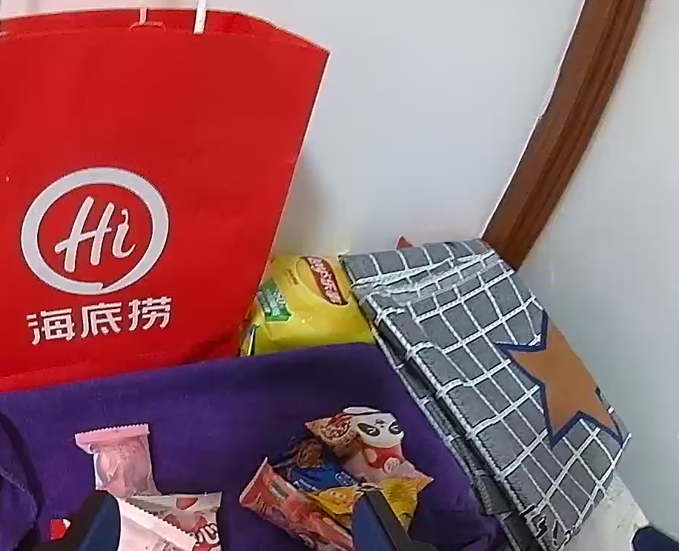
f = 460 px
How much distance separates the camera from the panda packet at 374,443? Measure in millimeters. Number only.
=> 291
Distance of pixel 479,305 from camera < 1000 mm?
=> yes
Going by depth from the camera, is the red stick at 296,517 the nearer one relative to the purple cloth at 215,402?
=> yes
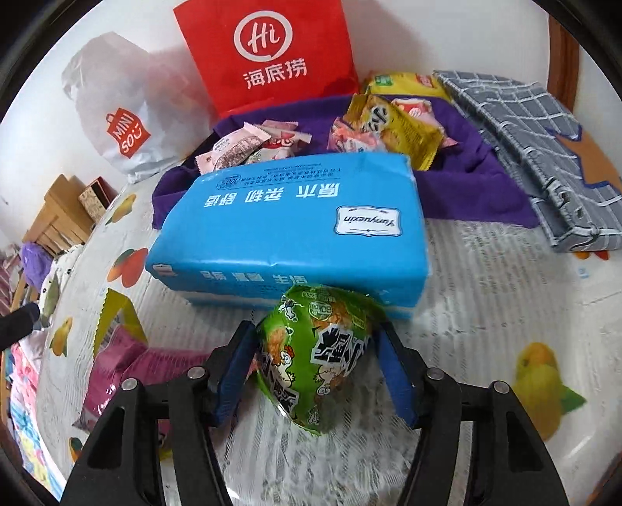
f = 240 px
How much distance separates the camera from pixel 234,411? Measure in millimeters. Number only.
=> 113
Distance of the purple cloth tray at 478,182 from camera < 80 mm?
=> no
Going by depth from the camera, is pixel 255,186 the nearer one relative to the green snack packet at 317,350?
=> no
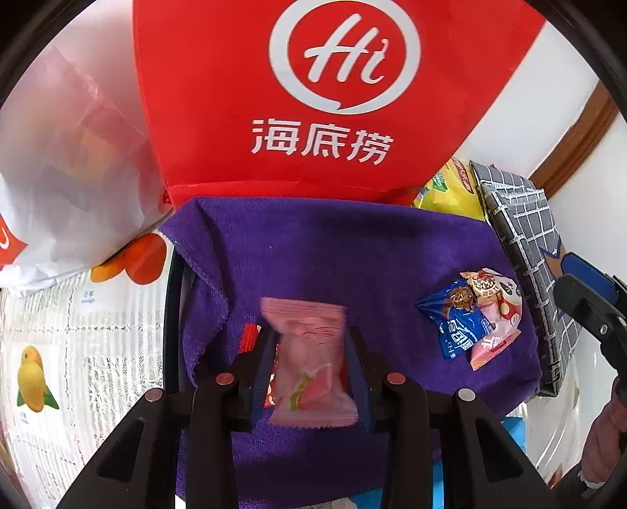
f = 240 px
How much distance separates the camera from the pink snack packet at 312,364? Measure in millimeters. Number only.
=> 103
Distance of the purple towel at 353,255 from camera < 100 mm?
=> no
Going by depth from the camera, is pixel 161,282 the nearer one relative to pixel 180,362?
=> no
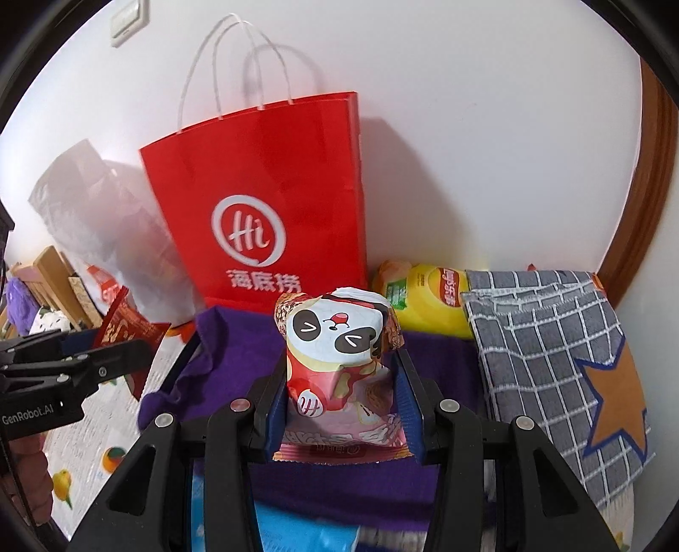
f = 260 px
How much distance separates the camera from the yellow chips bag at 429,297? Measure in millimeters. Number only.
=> 315
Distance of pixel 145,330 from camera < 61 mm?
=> no
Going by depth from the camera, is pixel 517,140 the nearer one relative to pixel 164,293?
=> yes
